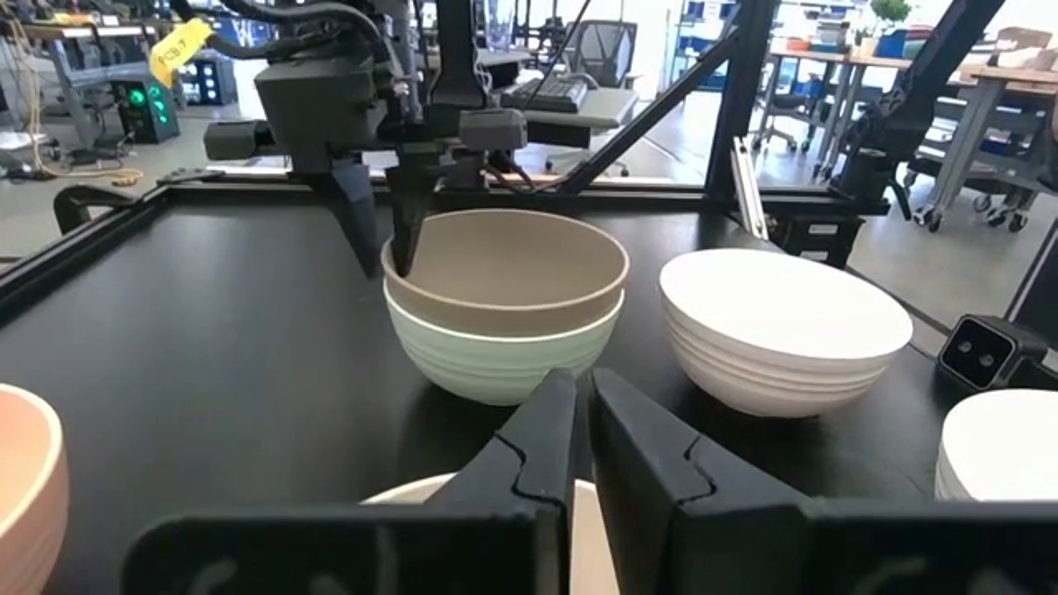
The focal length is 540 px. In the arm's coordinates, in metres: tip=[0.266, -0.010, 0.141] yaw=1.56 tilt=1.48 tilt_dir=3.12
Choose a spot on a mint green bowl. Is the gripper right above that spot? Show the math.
Mint green bowl: at (498, 351)
Going straight down, the gripper lands: below the image
Offset right in the image: about -0.025 m
Offset up in the image: about 0.159 m
Image right, in the arm's axes = (cos(yaw), sin(yaw)) = (cos(1.56), sin(1.56)) = (0.011, 1.000)
Image up, in the arm's axes = (-sin(yaw), cos(yaw)) = (-1.000, 0.011)
Move = offset right * image right + offset up * image up = -0.025 * (0.011, 1.000) + 0.159 * (-1.000, 0.011) = (-0.159, -0.023) m
Target = tip + move = (0.266, -0.010) + (-0.159, -0.023) = (0.107, -0.033) m
Length of the move = sqrt((-0.159)^2 + (-0.023)^2) = 0.161 m
Lined up (within 0.02 m)? 0.161 >= 0.02, so no
